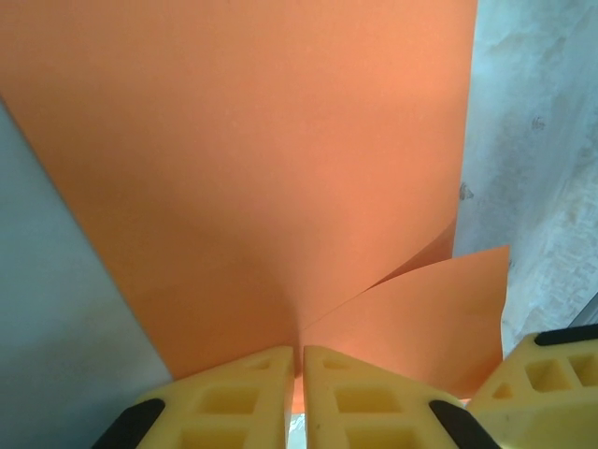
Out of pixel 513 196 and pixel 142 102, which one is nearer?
pixel 142 102

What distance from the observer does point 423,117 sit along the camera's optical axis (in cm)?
9.6

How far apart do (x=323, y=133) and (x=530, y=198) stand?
0.461ft

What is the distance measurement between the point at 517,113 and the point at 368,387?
11.6 cm

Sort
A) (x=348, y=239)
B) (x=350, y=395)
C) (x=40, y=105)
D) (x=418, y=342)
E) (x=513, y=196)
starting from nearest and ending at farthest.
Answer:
(x=40, y=105) → (x=350, y=395) → (x=348, y=239) → (x=418, y=342) → (x=513, y=196)

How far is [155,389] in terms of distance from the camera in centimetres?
6.8

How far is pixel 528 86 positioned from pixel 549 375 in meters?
0.098

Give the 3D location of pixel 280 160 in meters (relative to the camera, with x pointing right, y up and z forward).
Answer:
(-0.002, 0.013, 0.071)

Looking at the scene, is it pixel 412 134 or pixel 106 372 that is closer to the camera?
pixel 106 372

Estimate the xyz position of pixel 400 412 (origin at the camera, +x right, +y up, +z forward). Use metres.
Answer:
(0.018, -0.030, 0.060)

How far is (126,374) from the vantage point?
66 millimetres

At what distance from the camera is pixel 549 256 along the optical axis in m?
0.227

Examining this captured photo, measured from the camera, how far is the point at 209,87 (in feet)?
0.191

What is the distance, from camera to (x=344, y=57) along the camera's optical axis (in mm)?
73

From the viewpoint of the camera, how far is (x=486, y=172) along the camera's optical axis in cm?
13.1

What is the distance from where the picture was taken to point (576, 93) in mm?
163

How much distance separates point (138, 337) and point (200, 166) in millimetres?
32

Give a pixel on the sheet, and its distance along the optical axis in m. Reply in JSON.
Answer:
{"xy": [244, 159], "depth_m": 0.066}
